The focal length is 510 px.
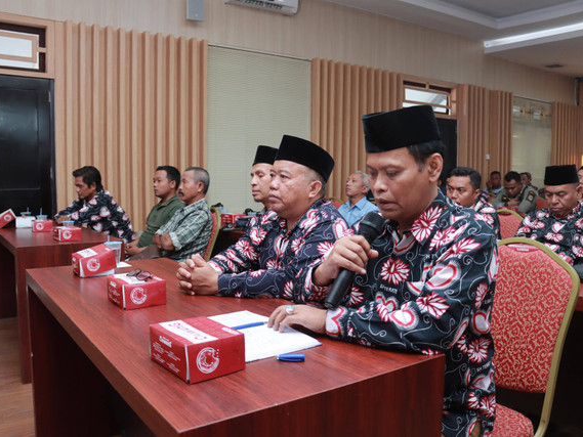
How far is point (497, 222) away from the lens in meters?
3.69

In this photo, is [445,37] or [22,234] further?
[445,37]

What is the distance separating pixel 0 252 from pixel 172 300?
355cm

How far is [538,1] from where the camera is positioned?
747 cm

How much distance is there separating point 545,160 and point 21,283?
10779mm

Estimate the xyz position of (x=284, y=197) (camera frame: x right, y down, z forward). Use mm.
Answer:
(-27, -83, 1958)

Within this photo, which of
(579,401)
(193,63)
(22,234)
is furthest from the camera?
(193,63)

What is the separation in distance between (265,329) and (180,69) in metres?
5.51

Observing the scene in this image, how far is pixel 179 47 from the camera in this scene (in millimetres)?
6188

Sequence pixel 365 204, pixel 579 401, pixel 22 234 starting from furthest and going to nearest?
pixel 365 204, pixel 22 234, pixel 579 401

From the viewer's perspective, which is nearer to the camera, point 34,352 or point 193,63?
point 34,352

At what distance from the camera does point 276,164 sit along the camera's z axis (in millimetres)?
2036

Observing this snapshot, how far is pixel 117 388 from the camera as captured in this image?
101 centimetres

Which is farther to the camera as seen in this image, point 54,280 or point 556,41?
point 556,41

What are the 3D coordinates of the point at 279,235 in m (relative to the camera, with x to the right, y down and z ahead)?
(-0.05, 0.07, 2.08)

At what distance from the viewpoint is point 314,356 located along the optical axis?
1.09 metres

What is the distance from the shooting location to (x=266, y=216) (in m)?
2.27

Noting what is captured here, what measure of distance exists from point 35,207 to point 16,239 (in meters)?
2.44

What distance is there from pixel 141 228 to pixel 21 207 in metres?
1.29

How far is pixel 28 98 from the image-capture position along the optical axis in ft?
17.9

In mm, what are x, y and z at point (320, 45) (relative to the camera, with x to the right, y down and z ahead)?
(416, -2501, 7284)

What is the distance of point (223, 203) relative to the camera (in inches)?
263

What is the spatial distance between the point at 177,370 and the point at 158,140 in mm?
5486
